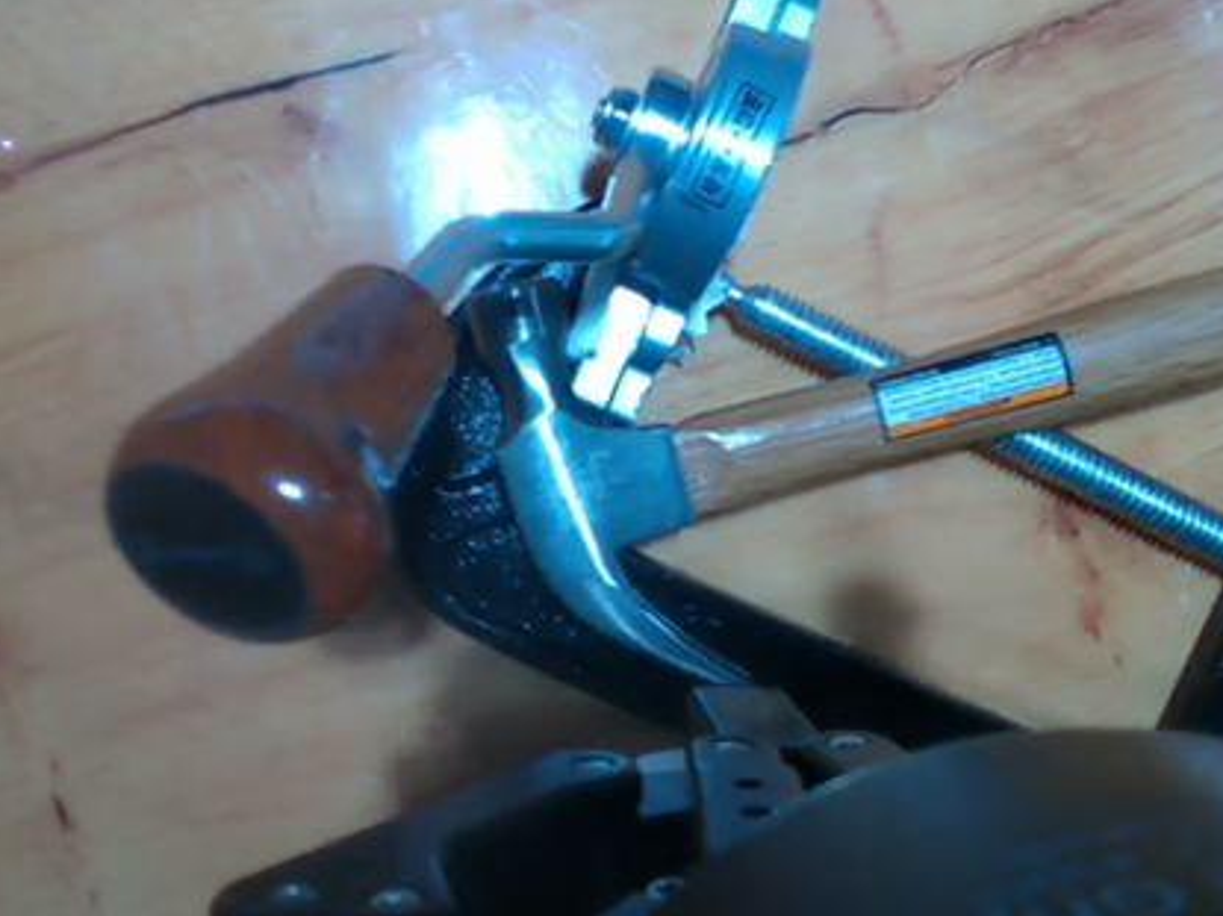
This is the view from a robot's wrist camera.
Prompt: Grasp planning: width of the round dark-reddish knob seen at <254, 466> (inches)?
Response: 1.6 inches or so.

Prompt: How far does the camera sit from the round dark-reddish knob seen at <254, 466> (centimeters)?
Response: The round dark-reddish knob seen at <254, 466> sits about 18.5 centimeters away.

